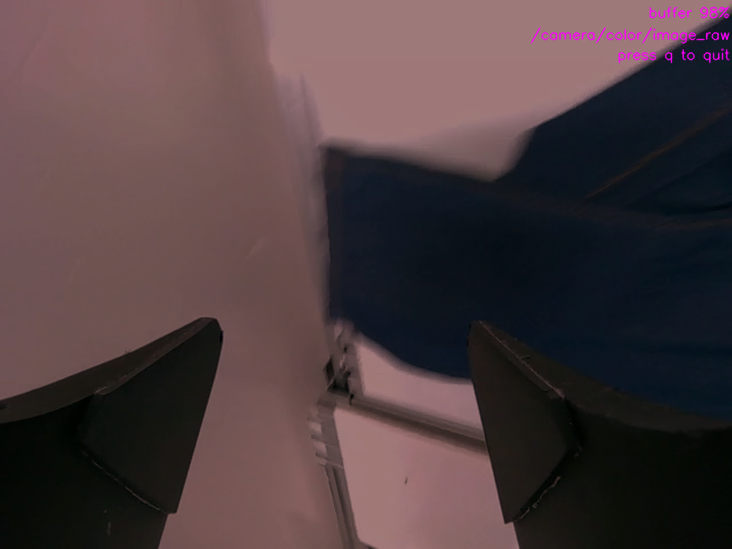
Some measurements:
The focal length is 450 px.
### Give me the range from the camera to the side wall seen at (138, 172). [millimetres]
263 millimeters, roughly.

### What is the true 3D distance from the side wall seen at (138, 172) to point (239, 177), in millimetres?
Looks like 82 millimeters.

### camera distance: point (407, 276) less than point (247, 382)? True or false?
True

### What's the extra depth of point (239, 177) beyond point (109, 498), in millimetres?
246 millimeters, approximately.

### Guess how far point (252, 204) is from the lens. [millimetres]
The depth is 349 millimeters.

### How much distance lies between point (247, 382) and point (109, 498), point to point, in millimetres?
Best guess: 297 millimeters.

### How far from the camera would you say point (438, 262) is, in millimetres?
307 millimeters, roughly.

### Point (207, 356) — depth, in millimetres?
140 millimeters or so.

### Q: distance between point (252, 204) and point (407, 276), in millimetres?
Roughly 133 millimeters in a straight line.

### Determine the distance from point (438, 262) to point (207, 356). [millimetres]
They're about 198 millimeters apart.

